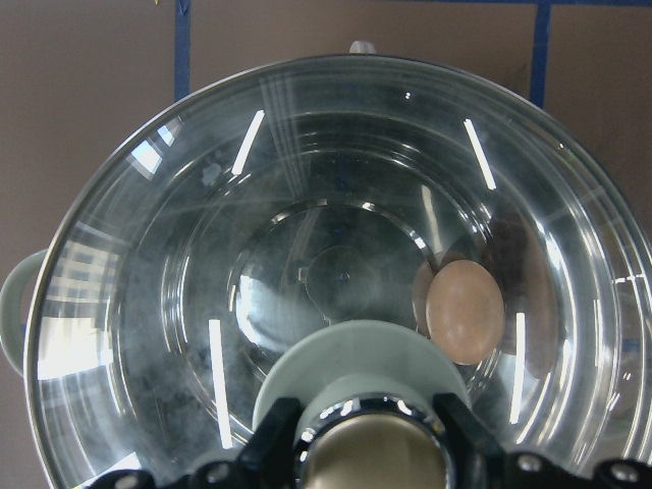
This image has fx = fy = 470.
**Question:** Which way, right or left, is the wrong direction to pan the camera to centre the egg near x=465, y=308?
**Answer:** left

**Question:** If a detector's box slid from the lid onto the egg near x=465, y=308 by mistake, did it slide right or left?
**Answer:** right

